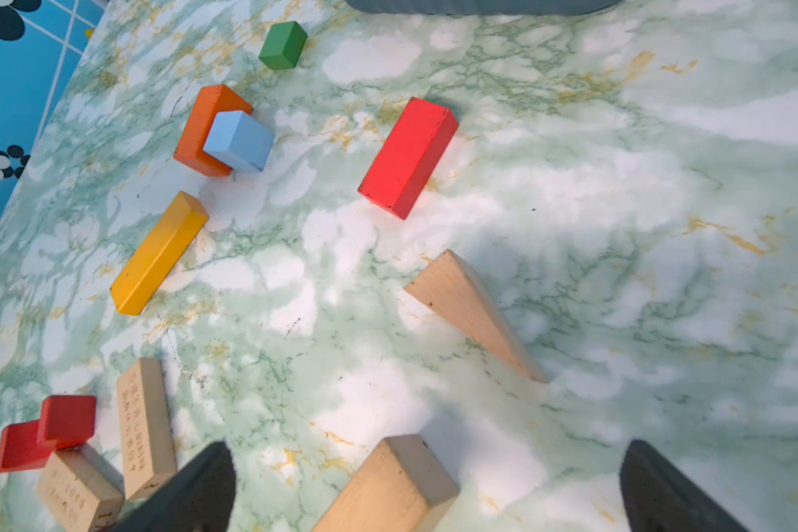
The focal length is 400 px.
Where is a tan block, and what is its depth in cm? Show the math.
Position in the image: (145, 424)
Endpoints: (120, 430), (170, 426)
Size in pixels = sqrt((170 - 120)**2 + (430 - 426)**2) = 50 px
Real size ~ 3.2 cm
Depth = focal length * real size / size in pixels = 400 * 3.2 / 50 = 25.6 cm
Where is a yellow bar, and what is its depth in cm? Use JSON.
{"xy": [169, 239], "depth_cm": 29.3}
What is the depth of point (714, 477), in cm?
13.2
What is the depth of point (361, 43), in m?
0.29
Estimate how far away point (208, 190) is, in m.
0.31
